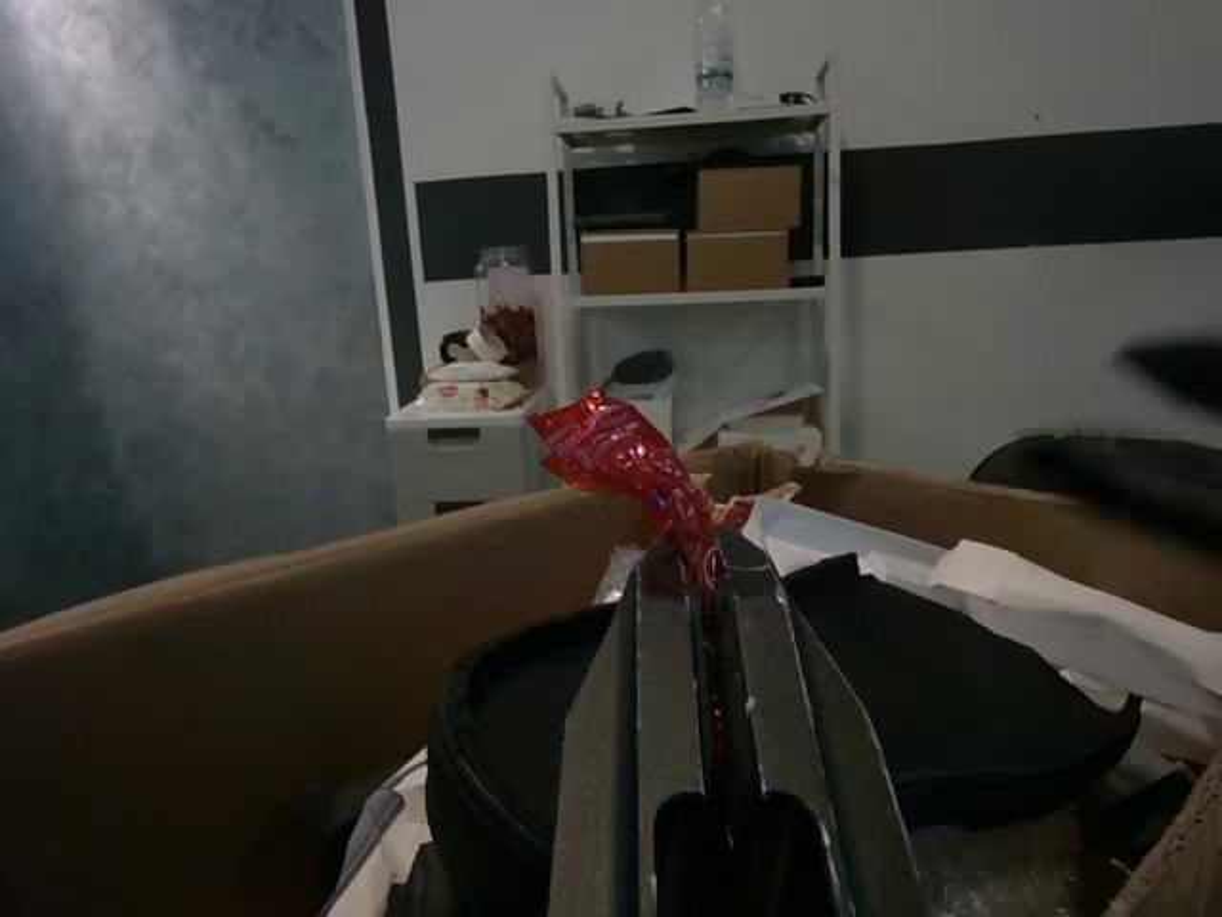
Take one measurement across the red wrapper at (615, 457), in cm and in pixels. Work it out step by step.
True size ≈ 2.5 cm
Endpoints: (554, 409), (715, 534)
Apparent size = √((715 − 554)² + (534 − 409)²) = 204 px
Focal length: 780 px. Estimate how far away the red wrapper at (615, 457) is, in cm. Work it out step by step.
Depth = focal length × true size / apparent size = 780 × 2.5 / 204 = 9.6 cm
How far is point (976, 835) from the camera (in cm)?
18.5
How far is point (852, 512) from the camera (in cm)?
44.1
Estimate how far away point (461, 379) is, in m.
1.48
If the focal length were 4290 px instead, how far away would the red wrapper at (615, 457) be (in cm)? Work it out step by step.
Depth = focal length × true size / apparent size = 4290 × 2.5 / 204 = 52.6 cm
